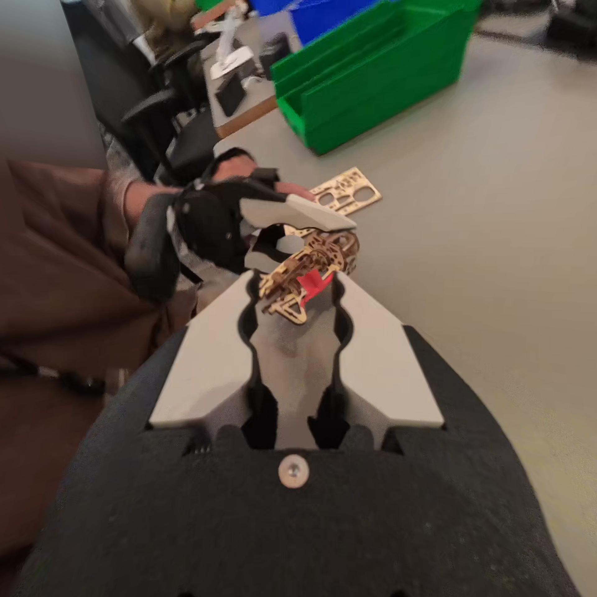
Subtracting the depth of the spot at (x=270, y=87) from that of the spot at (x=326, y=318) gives -39.6cm.
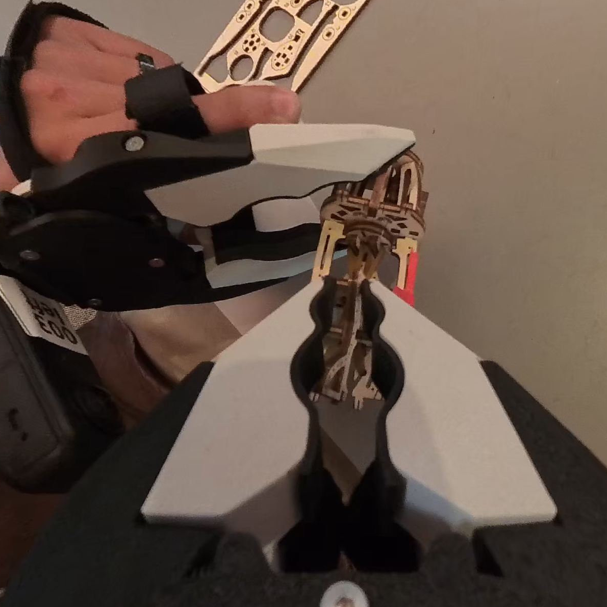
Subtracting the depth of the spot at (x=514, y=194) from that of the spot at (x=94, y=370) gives -4.8cm.
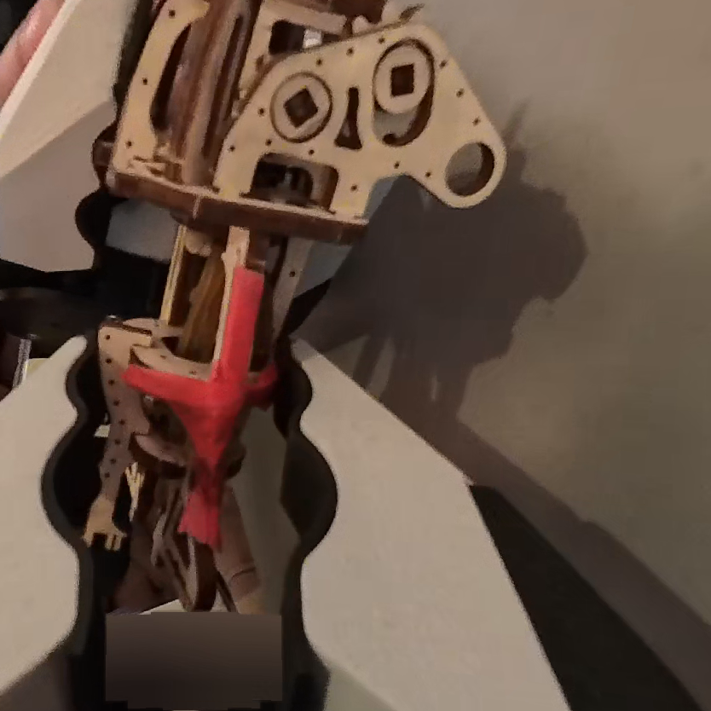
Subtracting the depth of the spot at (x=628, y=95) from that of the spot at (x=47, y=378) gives -4.9cm.
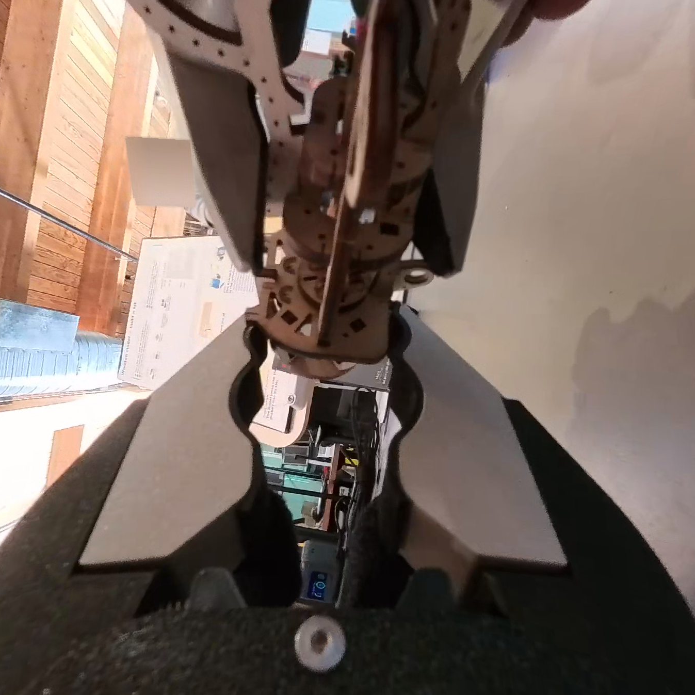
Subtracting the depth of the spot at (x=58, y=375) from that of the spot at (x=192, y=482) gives -266.1cm.
